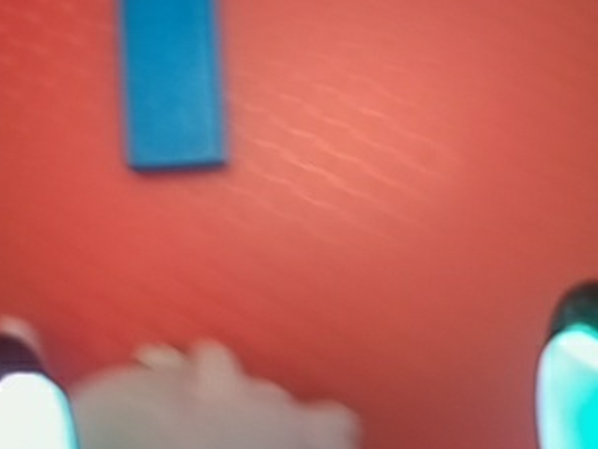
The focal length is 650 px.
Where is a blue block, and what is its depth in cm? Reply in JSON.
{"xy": [171, 38], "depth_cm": 19.3}
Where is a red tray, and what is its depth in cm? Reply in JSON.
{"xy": [524, 73], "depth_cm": 21.0}
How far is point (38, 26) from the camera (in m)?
0.203
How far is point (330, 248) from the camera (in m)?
0.198
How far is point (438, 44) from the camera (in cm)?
21.0
